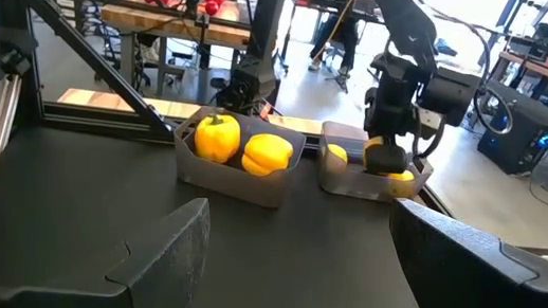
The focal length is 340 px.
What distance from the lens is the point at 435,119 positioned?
505 mm

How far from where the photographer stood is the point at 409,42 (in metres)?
0.47

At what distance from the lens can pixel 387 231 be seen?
1.841 ft

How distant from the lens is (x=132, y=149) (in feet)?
1.99

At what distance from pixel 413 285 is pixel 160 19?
165.6 centimetres

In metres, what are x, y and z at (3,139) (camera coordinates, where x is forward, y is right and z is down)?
(0.532, -0.419, -0.023)

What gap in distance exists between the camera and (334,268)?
0.47m

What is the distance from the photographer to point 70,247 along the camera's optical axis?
411 millimetres

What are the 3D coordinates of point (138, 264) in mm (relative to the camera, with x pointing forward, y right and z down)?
(65, -26, 21)

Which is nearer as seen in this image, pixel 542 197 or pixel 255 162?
pixel 255 162

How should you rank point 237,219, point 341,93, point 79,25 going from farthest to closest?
point 341,93 > point 79,25 > point 237,219

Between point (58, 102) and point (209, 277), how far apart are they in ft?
1.70

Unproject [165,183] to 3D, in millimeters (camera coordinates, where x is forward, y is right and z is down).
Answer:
(549, -173, 47)

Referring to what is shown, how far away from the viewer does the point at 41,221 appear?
1.423 ft

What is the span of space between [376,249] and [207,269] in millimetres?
255

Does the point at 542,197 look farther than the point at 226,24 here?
Yes

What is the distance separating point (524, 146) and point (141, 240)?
131.86 inches

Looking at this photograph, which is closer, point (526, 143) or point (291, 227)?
point (291, 227)

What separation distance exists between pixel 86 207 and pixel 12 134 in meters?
0.23

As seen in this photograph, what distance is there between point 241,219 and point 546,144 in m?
3.16

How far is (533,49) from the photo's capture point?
10.599ft

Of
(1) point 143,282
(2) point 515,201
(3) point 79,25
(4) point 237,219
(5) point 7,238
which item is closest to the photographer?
(1) point 143,282

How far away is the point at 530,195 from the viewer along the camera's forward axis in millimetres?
2599
